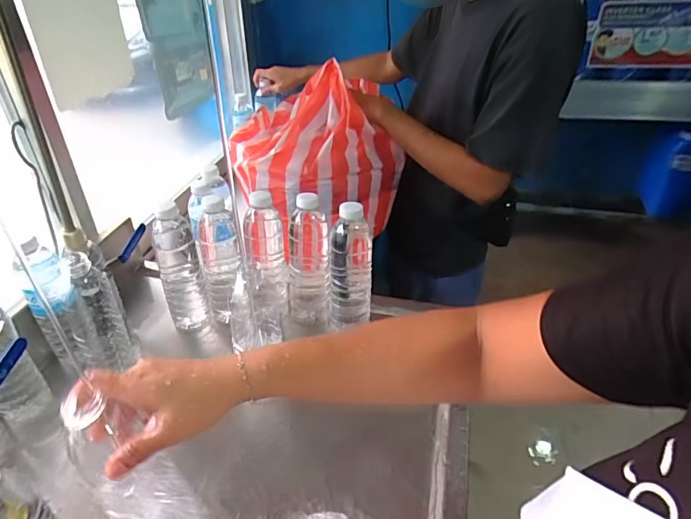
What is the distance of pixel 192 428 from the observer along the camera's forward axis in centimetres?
35.3

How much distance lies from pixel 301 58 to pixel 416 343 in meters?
1.26

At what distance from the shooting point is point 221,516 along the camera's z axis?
19.46 inches

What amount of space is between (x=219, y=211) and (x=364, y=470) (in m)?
0.38

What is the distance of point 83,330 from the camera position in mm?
607

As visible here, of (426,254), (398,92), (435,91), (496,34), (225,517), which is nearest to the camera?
(225,517)

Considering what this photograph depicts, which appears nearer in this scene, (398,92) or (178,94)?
(178,94)

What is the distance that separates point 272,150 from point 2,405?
0.55m

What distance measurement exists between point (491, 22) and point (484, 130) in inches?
6.37

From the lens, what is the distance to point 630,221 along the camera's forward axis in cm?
234.3

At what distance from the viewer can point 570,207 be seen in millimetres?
2377

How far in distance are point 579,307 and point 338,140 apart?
0.56m

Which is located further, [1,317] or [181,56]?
[181,56]

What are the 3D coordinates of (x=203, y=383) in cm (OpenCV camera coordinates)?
(-11.4, 9.9, 36.2)

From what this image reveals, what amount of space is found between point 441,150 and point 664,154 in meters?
1.92

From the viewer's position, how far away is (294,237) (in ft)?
2.19

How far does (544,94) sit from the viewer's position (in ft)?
2.48

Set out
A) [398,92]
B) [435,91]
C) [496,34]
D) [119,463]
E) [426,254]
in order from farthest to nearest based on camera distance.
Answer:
[398,92] > [426,254] > [435,91] > [496,34] > [119,463]

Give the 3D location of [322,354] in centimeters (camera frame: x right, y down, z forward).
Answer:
(-2.0, 8.0, 39.0)

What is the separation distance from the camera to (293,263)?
2.275ft

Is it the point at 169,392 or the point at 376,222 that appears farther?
the point at 376,222

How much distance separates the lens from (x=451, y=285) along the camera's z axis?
3.584ft

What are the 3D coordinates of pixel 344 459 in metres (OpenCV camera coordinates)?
(-0.003, 0.244, 0.570)
